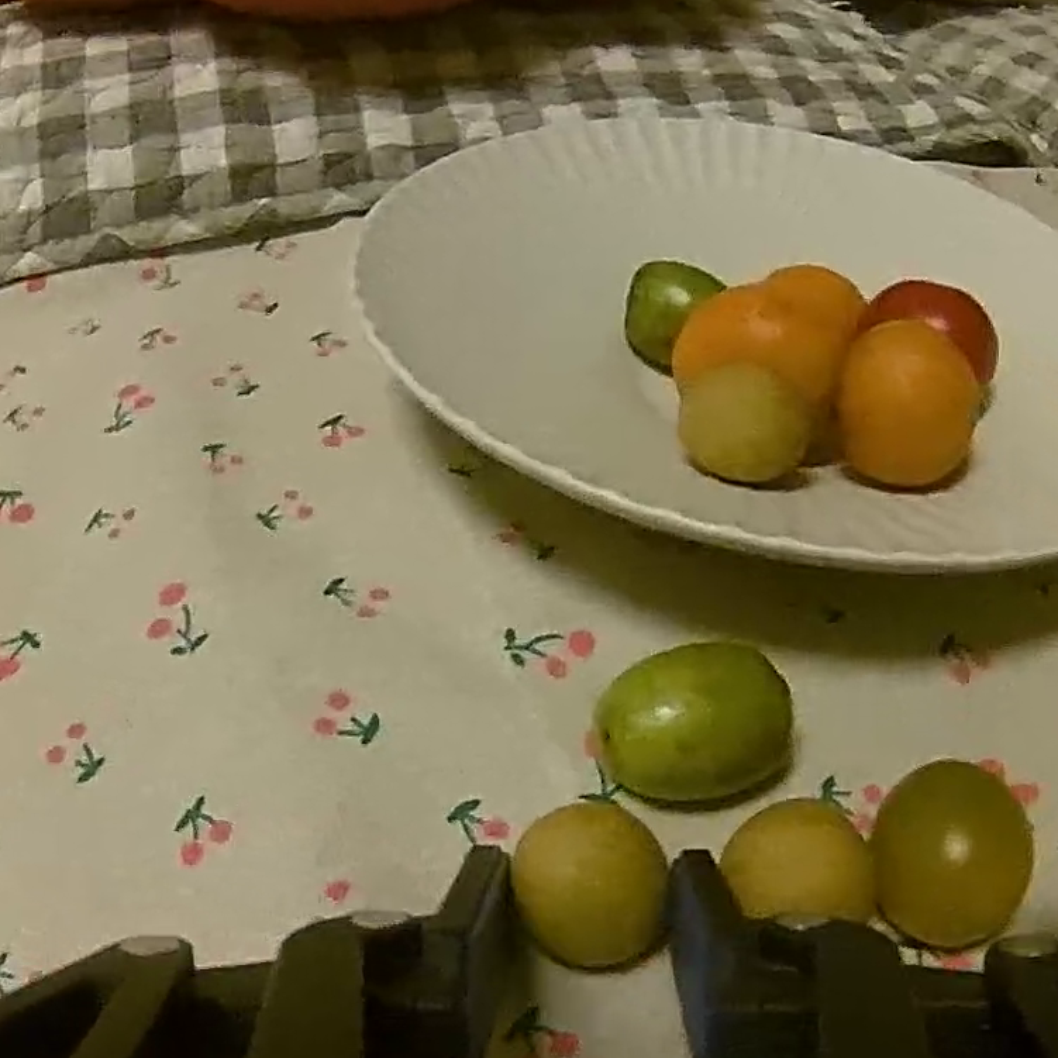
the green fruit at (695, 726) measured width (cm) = 3.4
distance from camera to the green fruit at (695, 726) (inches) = 6.9
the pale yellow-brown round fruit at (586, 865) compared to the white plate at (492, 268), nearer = pale yellow-brown round fruit
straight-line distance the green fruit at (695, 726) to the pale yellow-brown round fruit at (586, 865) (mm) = 38
